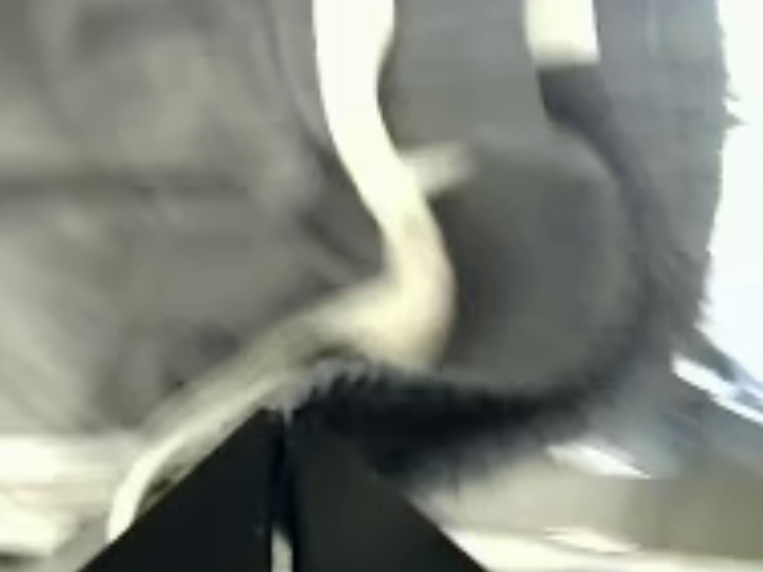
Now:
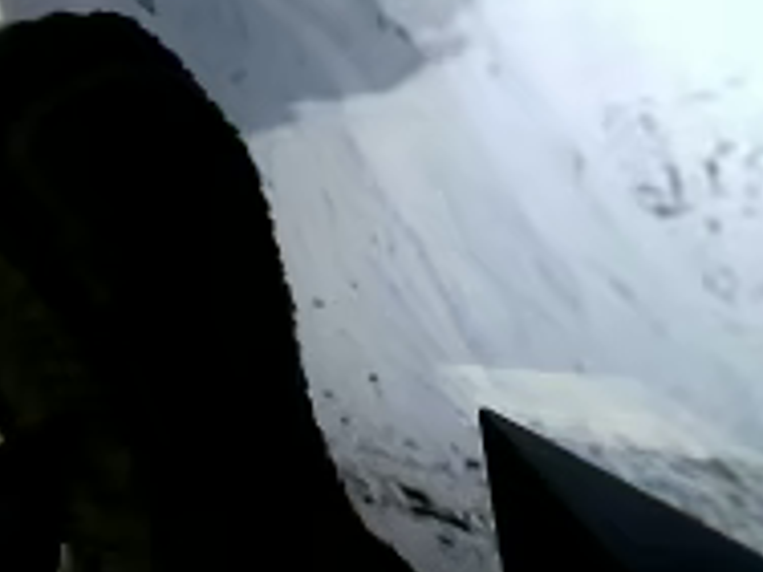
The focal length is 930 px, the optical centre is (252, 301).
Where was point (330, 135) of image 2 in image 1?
out of view
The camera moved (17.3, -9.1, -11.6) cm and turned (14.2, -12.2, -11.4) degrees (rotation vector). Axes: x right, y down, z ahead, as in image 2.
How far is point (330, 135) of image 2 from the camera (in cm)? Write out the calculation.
Same point in image 1: out of view, so can't triangulate
Depth ≈ 20.1 cm
